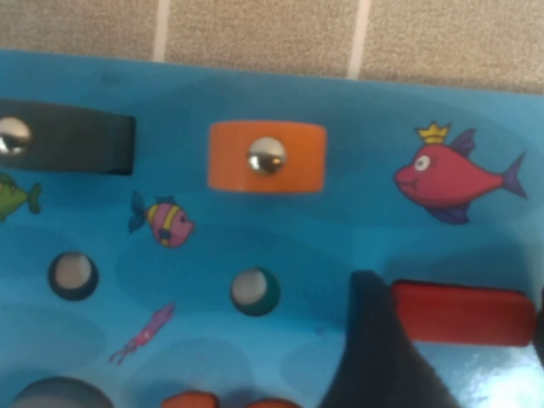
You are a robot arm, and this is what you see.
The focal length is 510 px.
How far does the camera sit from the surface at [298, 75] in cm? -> 12.5
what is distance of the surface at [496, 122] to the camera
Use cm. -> 12.3
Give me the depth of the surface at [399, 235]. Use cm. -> 12.6
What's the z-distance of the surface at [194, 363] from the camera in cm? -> 13.1
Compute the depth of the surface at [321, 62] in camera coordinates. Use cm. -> 12.8
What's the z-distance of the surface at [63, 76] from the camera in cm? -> 12.5
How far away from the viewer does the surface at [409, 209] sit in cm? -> 12.6
